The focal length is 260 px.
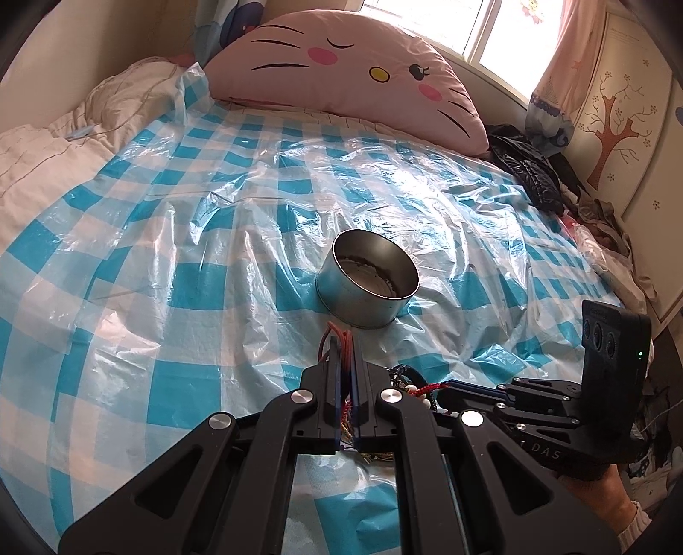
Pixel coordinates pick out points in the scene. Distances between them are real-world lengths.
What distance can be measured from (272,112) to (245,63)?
0.640ft

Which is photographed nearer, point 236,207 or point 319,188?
point 236,207

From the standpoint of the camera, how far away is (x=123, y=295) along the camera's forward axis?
17.3 cm

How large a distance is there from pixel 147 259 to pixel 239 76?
71.0 centimetres

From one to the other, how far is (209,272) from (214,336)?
0.074 meters

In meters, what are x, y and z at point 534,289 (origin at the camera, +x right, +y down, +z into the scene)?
(0.336, 0.019, 0.364)

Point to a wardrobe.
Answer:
[619,115]

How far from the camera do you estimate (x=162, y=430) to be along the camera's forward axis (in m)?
0.127

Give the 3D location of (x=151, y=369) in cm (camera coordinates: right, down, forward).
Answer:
(-14.6, 7.1, 15.8)

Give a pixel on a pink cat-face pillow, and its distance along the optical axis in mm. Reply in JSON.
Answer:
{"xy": [350, 68], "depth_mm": 652}

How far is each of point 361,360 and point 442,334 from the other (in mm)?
214

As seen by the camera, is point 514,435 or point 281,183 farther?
point 281,183

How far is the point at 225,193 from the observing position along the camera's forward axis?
1.104ft

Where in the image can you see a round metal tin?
[368, 281]

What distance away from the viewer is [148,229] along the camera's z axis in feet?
0.769

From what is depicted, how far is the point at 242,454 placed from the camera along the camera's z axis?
6.2cm

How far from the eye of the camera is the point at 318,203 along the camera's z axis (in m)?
0.378

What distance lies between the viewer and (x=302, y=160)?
1.682 feet

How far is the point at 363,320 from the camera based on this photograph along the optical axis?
9.99 inches

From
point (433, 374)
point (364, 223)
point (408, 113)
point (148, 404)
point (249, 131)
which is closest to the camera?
point (148, 404)
